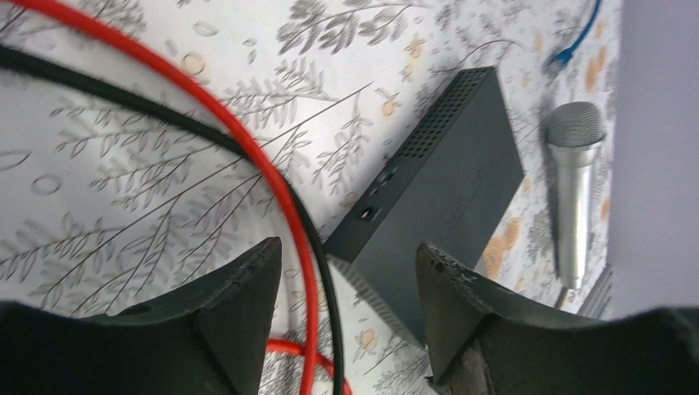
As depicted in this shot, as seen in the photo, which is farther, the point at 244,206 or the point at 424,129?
the point at 424,129

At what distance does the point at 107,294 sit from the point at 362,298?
13.0 centimetres

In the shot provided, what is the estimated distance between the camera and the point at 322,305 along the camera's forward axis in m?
0.19

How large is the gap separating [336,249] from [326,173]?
39mm

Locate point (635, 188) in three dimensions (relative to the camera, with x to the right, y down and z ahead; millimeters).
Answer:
(451, -20, 556)

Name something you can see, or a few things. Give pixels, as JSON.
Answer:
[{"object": "black cable", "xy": [326, 271]}, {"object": "red cable", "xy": [279, 197]}]

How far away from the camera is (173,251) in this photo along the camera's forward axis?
13.7 cm

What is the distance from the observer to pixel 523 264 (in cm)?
36.8

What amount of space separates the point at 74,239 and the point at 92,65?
5.7 centimetres

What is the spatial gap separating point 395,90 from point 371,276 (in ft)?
0.35

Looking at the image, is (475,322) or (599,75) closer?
(475,322)

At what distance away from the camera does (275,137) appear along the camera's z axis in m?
0.16

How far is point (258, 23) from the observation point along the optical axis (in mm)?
146

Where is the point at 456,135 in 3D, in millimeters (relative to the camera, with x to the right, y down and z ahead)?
(61, -39, 207)

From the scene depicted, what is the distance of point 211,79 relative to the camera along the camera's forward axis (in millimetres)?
137

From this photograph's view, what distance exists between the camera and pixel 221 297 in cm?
8.4

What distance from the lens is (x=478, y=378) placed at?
0.243ft

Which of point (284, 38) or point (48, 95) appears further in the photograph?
point (284, 38)
